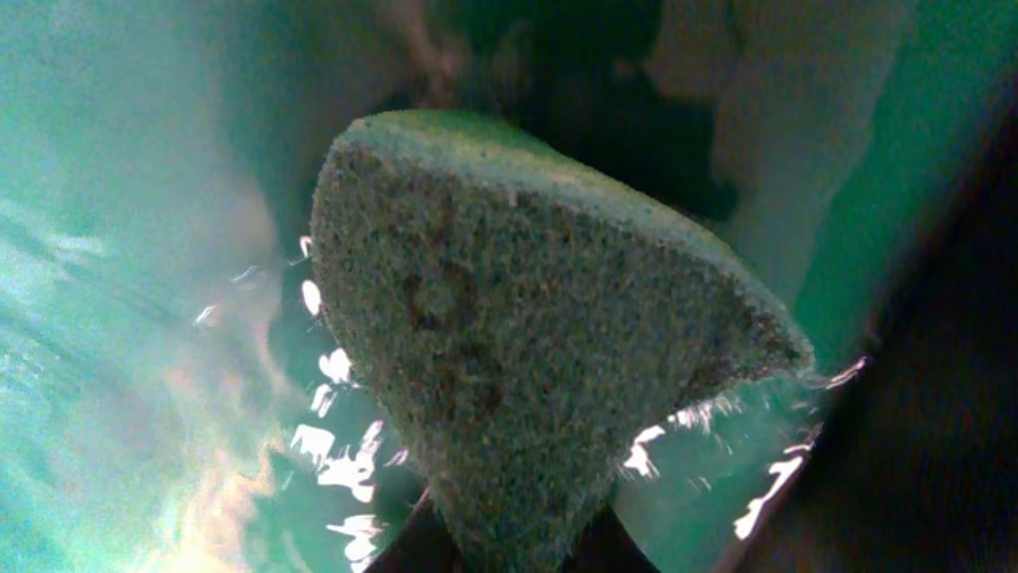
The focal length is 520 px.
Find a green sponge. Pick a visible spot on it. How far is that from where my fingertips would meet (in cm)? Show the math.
Where the fingertips would meet: at (507, 470), depth ≈ 9.5 cm
Green sponge: at (509, 319), depth ≈ 5.9 cm
Forward = object depth − fingertip depth = 5.9 − 9.5 = -3.6 cm
Right of the fingertips ≈ 0.1 cm
Down from the fingertips ≈ -3.0 cm
Distance = √(forward² + right² + down²) = √((-3.6)² + 0.1² + (-3.0)²) = 4.7 cm
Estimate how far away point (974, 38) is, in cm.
7.5
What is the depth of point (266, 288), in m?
0.092
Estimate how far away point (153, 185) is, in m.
0.085
